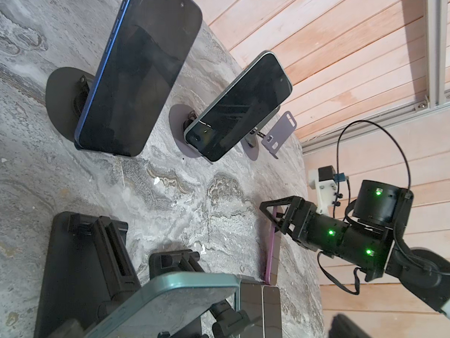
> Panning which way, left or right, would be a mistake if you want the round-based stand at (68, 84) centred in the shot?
right
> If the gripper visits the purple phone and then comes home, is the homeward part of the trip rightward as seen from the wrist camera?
no
